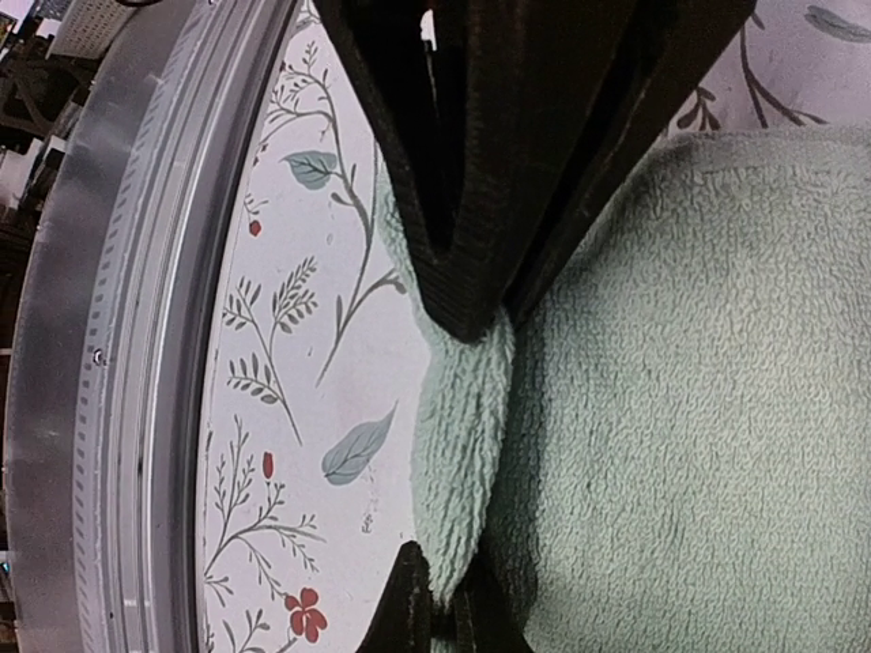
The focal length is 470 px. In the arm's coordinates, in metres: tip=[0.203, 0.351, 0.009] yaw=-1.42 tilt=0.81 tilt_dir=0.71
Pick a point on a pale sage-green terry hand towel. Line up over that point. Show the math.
Pale sage-green terry hand towel: at (678, 506)
Spot straight below the gripper: (458, 552)
Error right in the image ≈ 0.050 m
Error up in the image ≈ 0.014 m
Image right, in the arm's axes = (cos(yaw), sin(yaw)) = (cos(-1.42), sin(-1.42)) = (0.150, -0.989)
Image up, in the arm's axes = (-sin(yaw), cos(yaw)) = (0.989, 0.150)
Move = error right · image right + error up · image up = 0.050 · (0.150, -0.989) + 0.014 · (0.989, 0.150) = (0.021, -0.047) m
Goal = tip + move = (0.203, 0.351) + (0.021, -0.047) = (0.224, 0.304) m
Distance to move = √(0.021² + (-0.047)²) = 0.051 m
Lined up before moving (within 0.02 m)? 0.051 ≥ 0.02, so no
